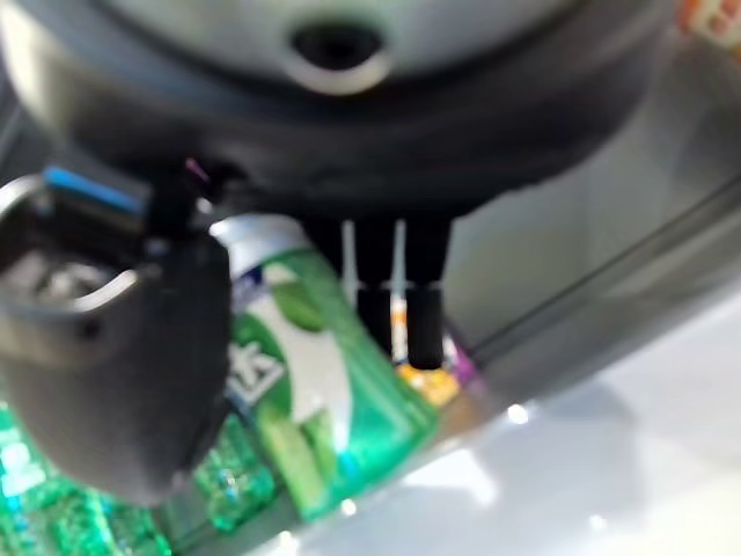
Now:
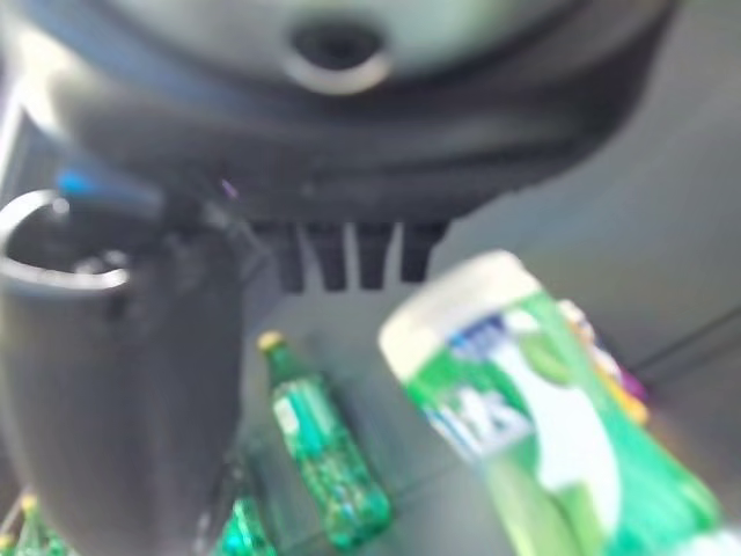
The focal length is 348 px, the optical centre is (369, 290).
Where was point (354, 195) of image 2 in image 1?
on the gripper
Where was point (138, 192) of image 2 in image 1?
moved
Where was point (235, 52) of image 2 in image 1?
on the gripper
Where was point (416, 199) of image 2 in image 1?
on the gripper
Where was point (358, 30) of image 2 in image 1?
on the gripper
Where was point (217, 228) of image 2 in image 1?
on the gripper
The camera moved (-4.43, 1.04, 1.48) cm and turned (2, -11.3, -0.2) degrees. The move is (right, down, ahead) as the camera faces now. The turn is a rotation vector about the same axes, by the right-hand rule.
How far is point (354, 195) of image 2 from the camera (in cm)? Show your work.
In image 1: it moves with the camera, so can't triangulate
Estimated depth ≈ 5.8 cm
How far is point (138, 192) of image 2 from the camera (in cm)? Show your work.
In image 1: it moved, so can't triangulate
Estimated depth ≈ 5.4 cm
